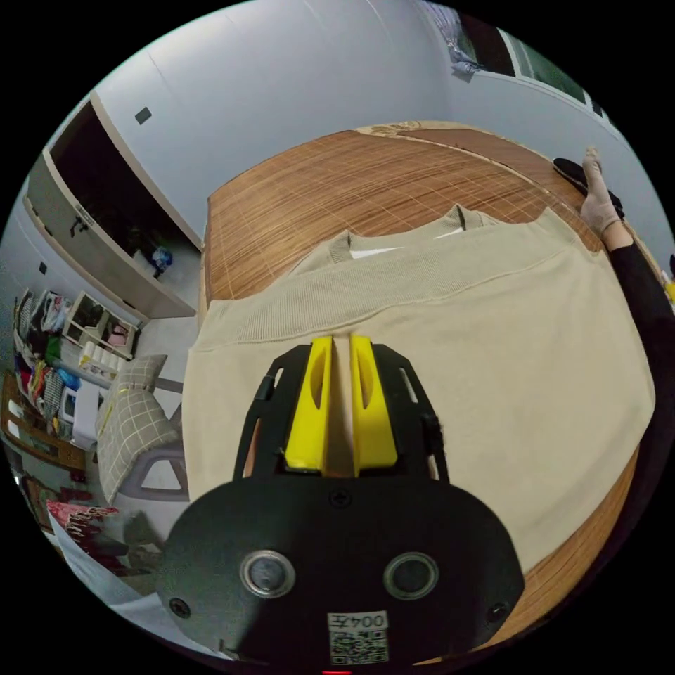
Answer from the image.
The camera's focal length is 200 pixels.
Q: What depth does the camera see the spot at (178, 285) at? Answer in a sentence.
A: The estimated depth of the spot at (178, 285) from the camera is 183.5 cm.
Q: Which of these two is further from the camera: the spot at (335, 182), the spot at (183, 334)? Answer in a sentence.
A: Of the two, the spot at (335, 182) and the spot at (183, 334), the farther is the spot at (183, 334).
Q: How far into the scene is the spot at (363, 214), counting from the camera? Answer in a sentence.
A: From the viewpoint of this photo, the spot at (363, 214) is 33.4 cm away.
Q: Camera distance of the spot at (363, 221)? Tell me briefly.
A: The depth of the spot at (363, 221) is 32.3 cm.
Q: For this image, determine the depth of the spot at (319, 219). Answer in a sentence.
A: The range from the camera to the spot at (319, 219) is 35.6 cm.
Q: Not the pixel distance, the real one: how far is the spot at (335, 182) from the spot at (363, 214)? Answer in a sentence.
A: The 3D distance between the spot at (335, 182) and the spot at (363, 214) comes to 22.3 cm.
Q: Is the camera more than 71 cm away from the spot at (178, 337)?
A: yep
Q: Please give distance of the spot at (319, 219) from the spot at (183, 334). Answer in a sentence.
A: From the spot at (319, 219) to the spot at (183, 334) it is 170.6 cm.
